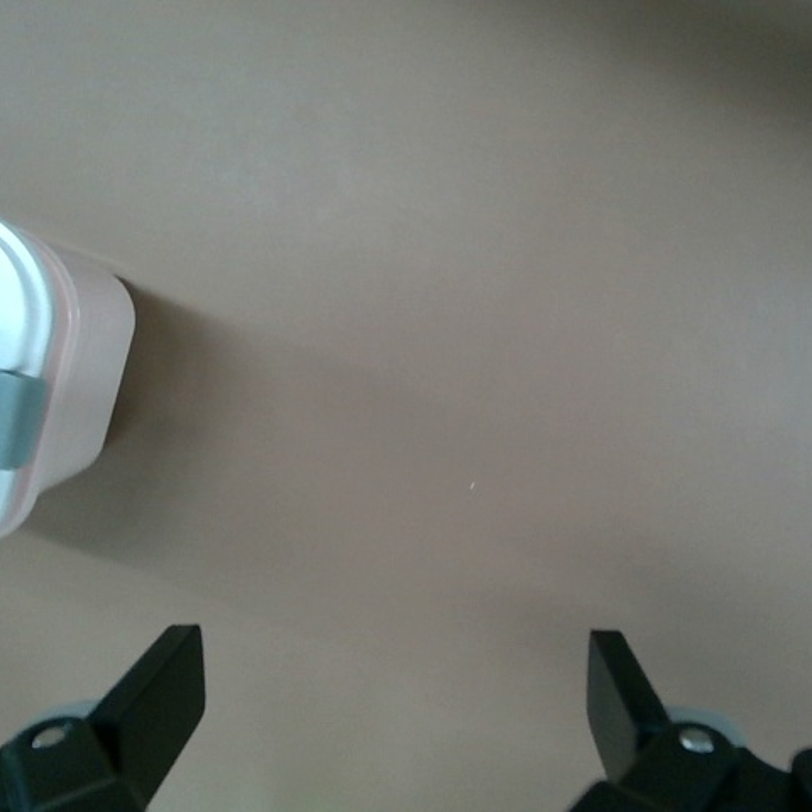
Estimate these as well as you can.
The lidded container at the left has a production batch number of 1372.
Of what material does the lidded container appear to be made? The container appears to be made of plastic.
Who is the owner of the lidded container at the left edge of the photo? The photo does not show who owns the container.
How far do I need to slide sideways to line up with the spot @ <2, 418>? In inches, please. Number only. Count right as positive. -11.5
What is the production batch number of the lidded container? The production batch number of the container is 1372.
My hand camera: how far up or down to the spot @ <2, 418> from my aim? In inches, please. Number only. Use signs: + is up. 0.8
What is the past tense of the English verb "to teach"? Taught.
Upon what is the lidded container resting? The container is resting on a plain beige surface.
